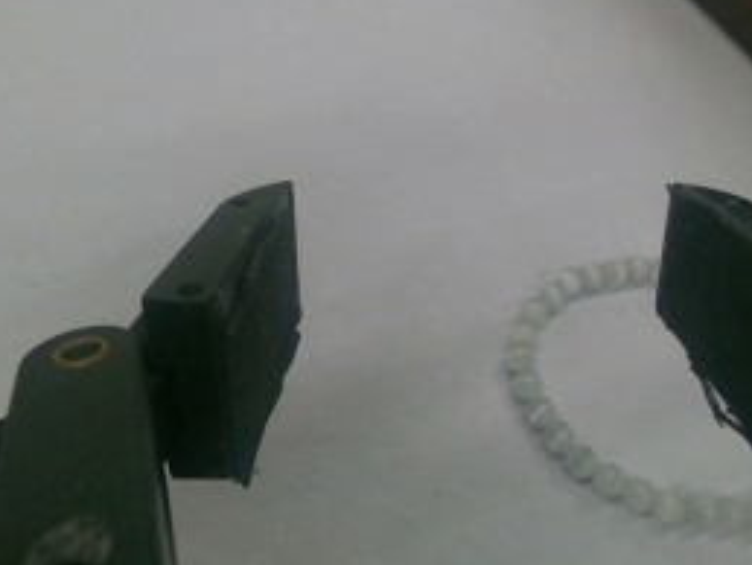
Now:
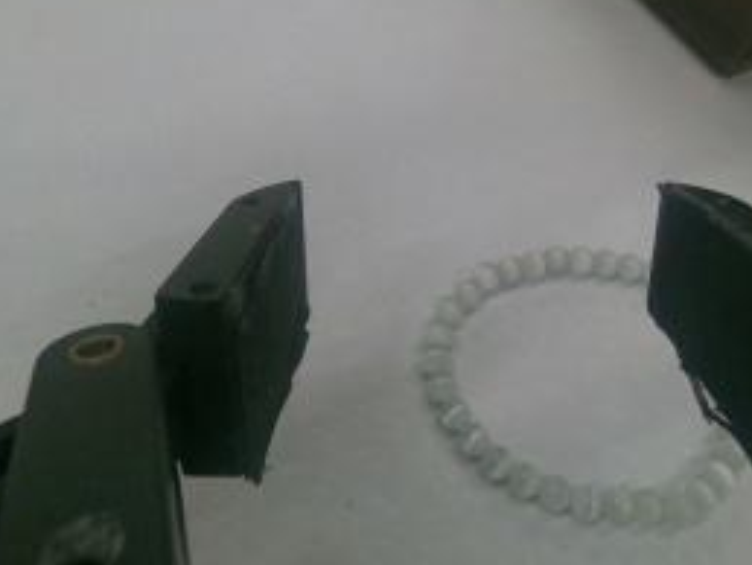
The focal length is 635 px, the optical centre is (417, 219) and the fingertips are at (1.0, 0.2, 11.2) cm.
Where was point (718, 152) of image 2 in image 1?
out of view
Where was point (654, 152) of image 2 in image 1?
[716, 172]
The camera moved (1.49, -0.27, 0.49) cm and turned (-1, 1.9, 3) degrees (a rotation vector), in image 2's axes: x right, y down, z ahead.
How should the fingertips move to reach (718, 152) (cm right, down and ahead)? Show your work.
Match in image 1: out of view, so can't triangulate
Depth: about 16.8 cm
Right of the camera = (x - centre x) * depth / focal length = (718 - 417) * 16.8 / 635 = 8.0 cm
Down from the camera = (y - centre y) * depth / focal length = (152 - 219) * 16.8 / 635 = -1.8 cm
Offset = (right, down, depth) - fingertips = (8.0, -1.8, 16.8) - (1.0, 0.2, 11.2) = (7.0, -2.0, 5.6) cm
Between the fingers? no
